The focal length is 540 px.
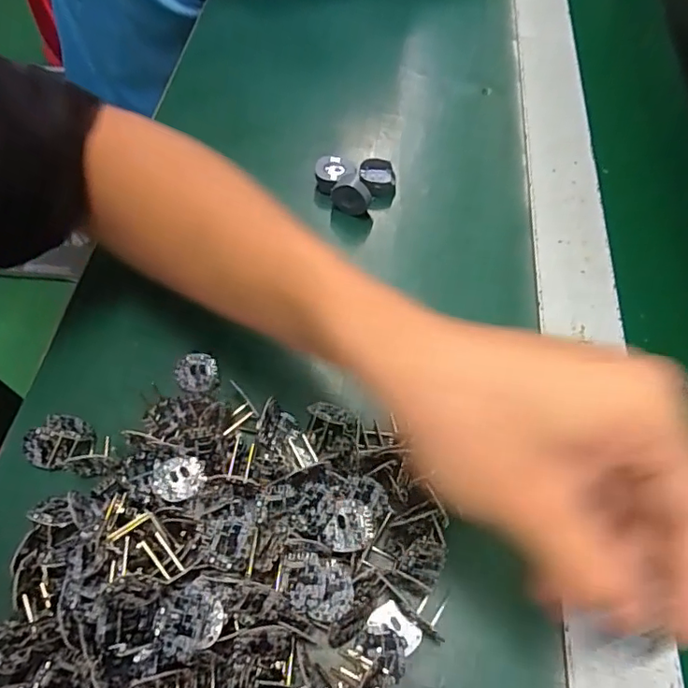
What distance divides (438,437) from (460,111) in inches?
14.64

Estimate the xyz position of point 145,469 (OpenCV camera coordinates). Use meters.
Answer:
(-0.106, 0.067, 0.288)

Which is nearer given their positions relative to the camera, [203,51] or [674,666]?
[674,666]

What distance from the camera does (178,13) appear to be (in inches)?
22.89

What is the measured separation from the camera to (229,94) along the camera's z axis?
25.88 inches

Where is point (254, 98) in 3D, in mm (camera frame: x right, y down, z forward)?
(-108, -296, 653)

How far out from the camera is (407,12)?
1.721 feet

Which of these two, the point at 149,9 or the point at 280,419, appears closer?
the point at 280,419

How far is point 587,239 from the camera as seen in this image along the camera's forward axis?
14.46 inches

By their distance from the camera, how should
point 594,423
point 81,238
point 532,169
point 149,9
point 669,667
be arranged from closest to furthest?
point 594,423 < point 669,667 < point 532,169 < point 149,9 < point 81,238

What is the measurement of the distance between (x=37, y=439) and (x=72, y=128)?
0.520 feet

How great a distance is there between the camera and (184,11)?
579 millimetres

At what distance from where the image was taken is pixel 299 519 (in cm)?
24.8

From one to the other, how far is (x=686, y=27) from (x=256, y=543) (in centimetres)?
159.9

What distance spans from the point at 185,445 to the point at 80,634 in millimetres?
89

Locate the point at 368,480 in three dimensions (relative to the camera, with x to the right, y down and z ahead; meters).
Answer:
(0.012, 0.065, 0.256)

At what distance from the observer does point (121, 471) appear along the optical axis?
0.28m

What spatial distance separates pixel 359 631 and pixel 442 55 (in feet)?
1.49

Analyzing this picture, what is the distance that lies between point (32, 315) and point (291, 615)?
1.31m

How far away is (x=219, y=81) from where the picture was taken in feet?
2.12

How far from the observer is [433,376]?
0.560 feet

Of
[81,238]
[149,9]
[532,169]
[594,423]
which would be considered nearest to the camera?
[594,423]
